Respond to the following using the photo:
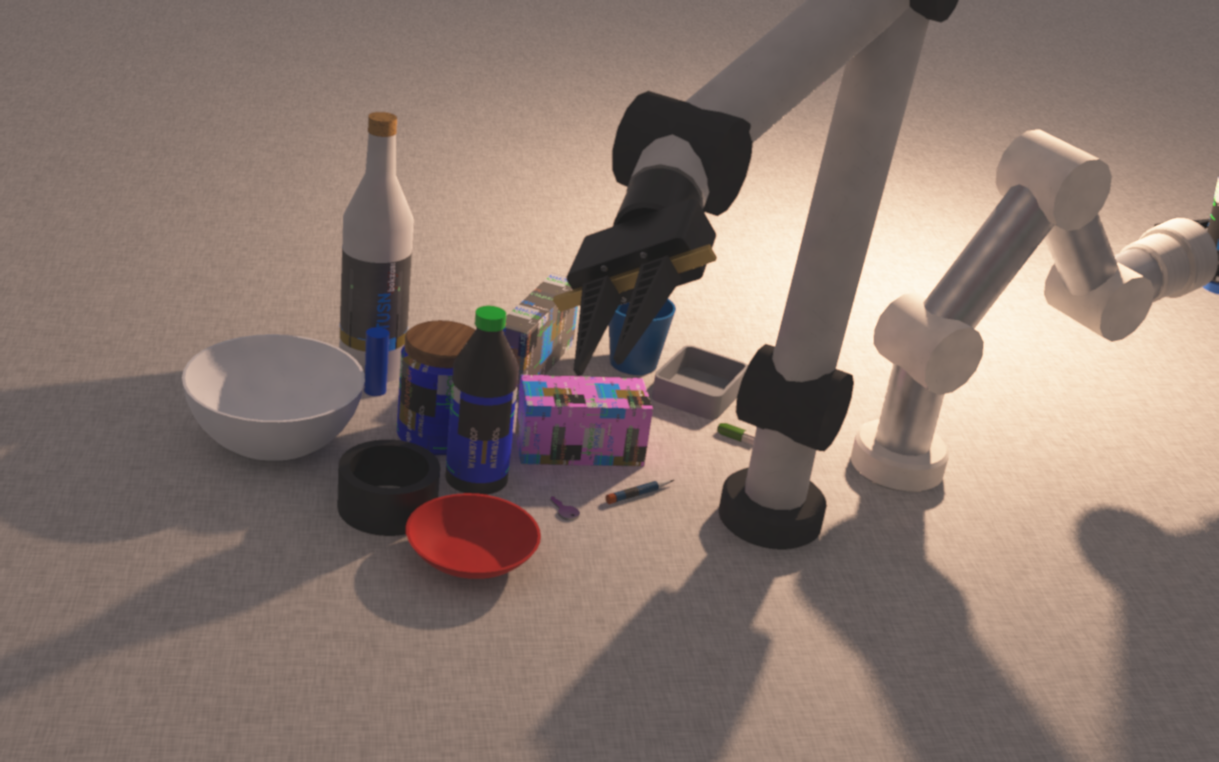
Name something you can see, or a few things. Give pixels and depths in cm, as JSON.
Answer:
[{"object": "box", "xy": [541, 329], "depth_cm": 162.5}]

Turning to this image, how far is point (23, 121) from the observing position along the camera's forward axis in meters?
2.186

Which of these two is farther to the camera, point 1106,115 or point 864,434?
point 1106,115

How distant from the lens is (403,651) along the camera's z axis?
123.3cm

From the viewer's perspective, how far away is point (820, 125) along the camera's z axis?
2.624m

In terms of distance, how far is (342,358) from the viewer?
1.523 metres

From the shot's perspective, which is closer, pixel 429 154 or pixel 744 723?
pixel 744 723

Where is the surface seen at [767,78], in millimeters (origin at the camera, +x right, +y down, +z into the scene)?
(129, -247, 1175)

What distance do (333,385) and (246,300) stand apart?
0.965 feet

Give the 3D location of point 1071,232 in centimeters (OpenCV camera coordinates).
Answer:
(48.2, -15.4, 150.0)

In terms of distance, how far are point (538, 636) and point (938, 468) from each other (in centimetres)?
51.8

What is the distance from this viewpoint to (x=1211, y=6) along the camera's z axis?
3932mm

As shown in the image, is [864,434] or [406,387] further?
[864,434]

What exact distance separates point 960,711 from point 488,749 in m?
0.415

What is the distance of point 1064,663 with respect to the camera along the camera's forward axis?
1325 mm

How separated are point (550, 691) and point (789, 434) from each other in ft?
1.150

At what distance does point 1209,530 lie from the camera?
5.114ft

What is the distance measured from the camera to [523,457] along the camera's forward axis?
4.946ft
